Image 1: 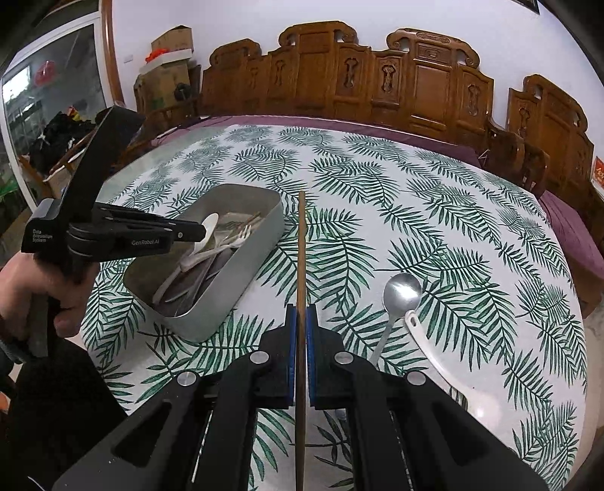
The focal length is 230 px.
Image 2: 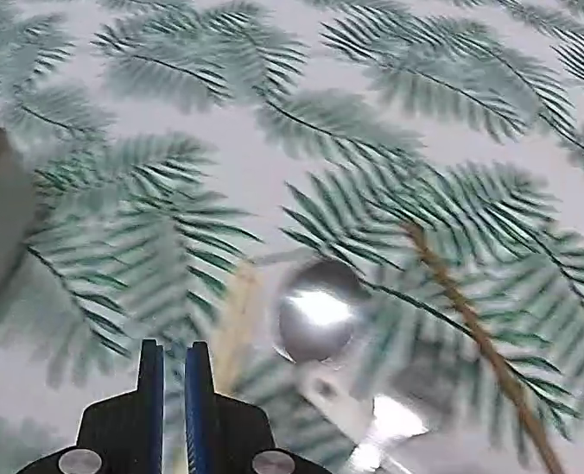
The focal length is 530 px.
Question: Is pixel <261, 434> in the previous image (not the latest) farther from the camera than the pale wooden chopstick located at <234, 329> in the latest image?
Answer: no

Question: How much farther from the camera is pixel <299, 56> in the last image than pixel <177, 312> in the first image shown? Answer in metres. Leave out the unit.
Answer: 0.167

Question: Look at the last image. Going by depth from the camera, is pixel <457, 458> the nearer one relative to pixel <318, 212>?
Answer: yes

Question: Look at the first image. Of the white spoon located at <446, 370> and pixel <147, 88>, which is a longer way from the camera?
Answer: pixel <147, 88>

